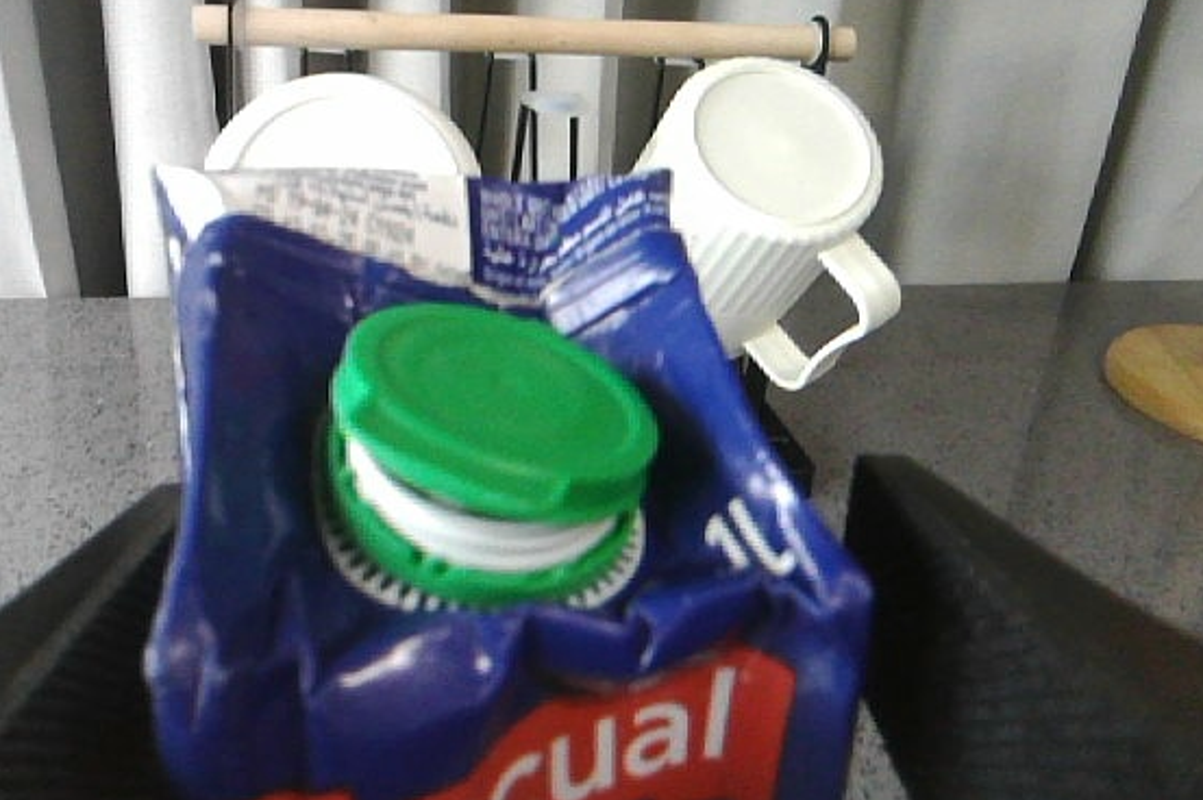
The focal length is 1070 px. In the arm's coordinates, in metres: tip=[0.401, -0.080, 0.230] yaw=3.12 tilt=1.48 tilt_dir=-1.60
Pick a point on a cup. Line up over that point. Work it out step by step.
Cup: at (773, 155)
Where the gripper would land: (547, 580)
Offset right in the picture: about 0.080 m
Offset up in the picture: about 0.247 m
Picture right, in the arm's axes = (cos(yaw), sin(yaw)) = (cos(3.12), sin(3.12)) = (-1.000, 0.022)
Picture up, in the arm's axes = (-sin(yaw), cos(yaw)) = (-0.022, -1.000)
Move = offset right * picture right + offset up * picture up = 0.080 * (-1.000, 0.022) + 0.247 * (-0.022, -1.000) = (-0.085, -0.245) m
Goal = tip + move = (0.401, -0.080) + (-0.085, -0.245) = (0.316, -0.325) m
Length of the move = sqrt((-0.085)^2 + (-0.245)^2) = 0.259 m
Lined up before moving (within 0.02 m)? 0.259 >= 0.02, so no
